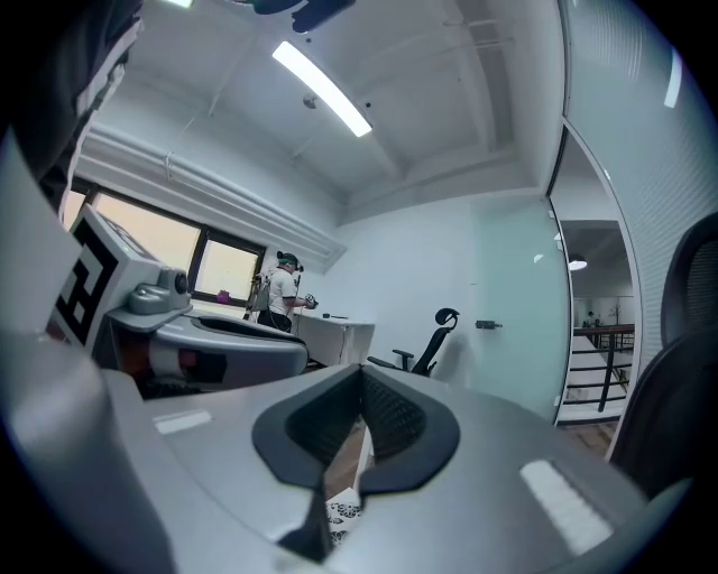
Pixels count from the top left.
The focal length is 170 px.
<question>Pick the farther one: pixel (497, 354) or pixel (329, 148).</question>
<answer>pixel (329, 148)</answer>
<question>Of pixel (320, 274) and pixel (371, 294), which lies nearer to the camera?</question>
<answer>pixel (371, 294)</answer>
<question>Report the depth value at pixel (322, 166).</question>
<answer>about 8.0 feet</answer>
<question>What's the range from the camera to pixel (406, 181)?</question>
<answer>about 7.7 feet</answer>
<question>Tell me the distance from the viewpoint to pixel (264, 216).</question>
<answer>about 6.1 feet</answer>
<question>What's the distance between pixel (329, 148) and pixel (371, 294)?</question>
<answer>about 7.5 feet</answer>
